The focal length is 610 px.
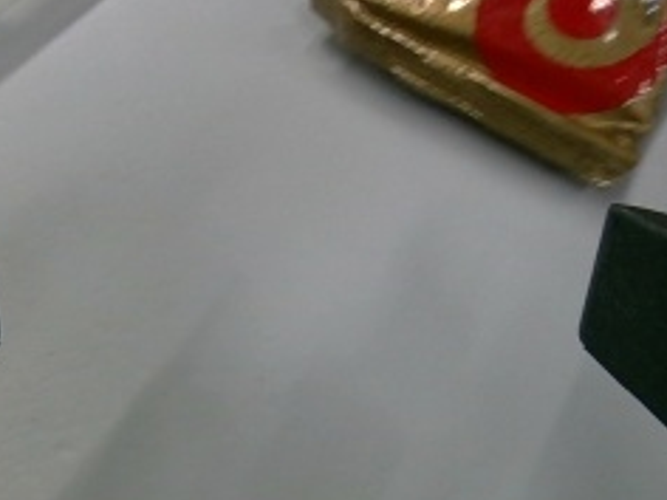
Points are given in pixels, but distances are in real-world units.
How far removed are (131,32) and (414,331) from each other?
125mm

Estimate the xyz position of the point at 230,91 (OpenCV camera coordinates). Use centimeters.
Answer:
(-3.0, -4.6, 17.4)

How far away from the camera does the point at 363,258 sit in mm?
152

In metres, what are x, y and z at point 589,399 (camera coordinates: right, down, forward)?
(0.054, 0.032, 0.140)

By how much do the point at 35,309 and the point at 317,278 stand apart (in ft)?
0.22

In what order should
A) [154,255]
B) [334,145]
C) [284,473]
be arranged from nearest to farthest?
[284,473]
[154,255]
[334,145]

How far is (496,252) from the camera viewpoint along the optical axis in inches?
6.13

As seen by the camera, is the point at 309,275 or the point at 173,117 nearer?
the point at 309,275

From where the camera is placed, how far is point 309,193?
160 millimetres

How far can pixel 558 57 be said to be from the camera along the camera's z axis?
15.9cm

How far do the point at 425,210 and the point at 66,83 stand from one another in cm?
11.0

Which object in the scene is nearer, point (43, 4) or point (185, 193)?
point (185, 193)

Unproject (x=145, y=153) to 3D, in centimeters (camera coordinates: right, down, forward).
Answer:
(-5.1, -2.6, 16.2)

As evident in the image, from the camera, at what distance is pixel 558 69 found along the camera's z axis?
0.16 meters

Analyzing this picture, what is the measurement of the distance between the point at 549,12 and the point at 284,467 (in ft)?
0.41

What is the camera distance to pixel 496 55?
0.526ft

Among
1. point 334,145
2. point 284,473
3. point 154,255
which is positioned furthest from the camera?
point 334,145

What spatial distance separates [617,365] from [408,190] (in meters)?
0.08

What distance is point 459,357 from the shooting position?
141 mm

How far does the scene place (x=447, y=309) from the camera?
147 mm

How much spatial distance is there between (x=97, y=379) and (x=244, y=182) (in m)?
0.06

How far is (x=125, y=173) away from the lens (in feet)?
0.52
